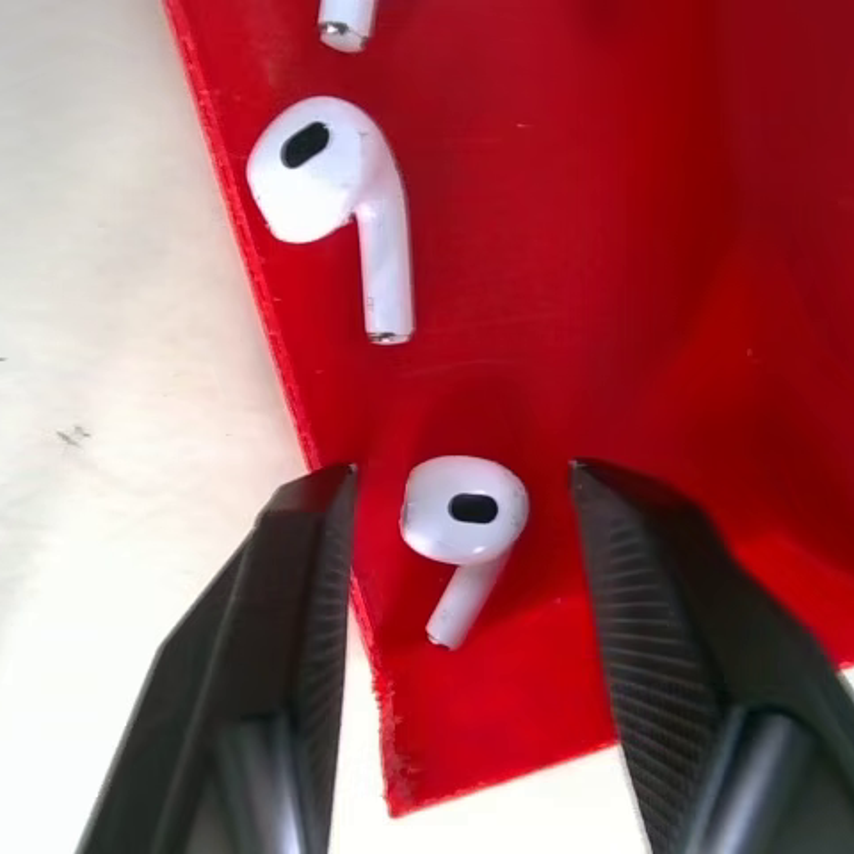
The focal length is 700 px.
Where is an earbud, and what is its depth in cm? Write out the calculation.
Location: (322, 169)
Edge pixels: (272, 121), (410, 272)
Apparent size = sqrt((410 - 272)^2 + (272 - 121)^2) = 205 px
Actual size: about 2.7 cm
Distance from the camera = focal length * actual size / apparent size = 700 * 2.7 / 205 = 9.2 cm
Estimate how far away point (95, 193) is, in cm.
10.6
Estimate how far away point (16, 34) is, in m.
0.100
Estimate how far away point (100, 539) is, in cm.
11.9
